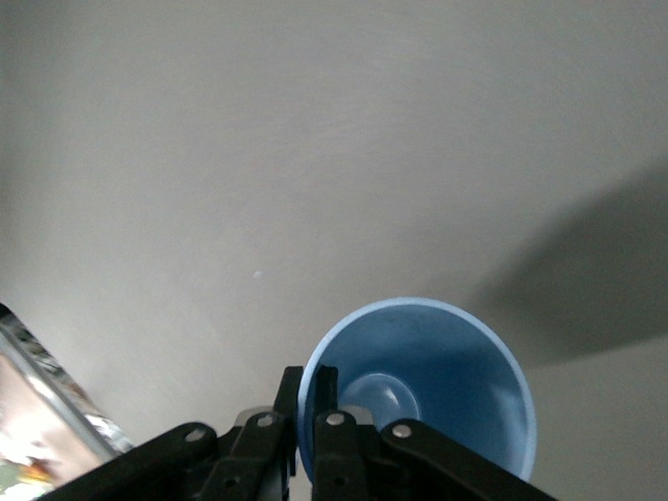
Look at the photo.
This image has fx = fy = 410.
Prompt: hey which is further back, the cup at (416, 402) or point (256, 133)
Response: Point (256, 133)

Prompt: If you measured from the camera, would point (28, 243) or point (491, 67) be closer?
Response: Point (491, 67)

Prompt: Point (194, 150) or point (435, 290), which one's closer?
Response: Point (435, 290)

Prompt: Please determine how far apart the cup at (416, 402) and point (229, 286) are. In centimeters, please.
Response: 26.0 cm

Prompt: How far away from the viewer does point (191, 208) sit, in centimeters?
Response: 38.8 cm

Prompt: What depth does the camera see point (229, 286) at, in centimeters?
Response: 41.7 cm

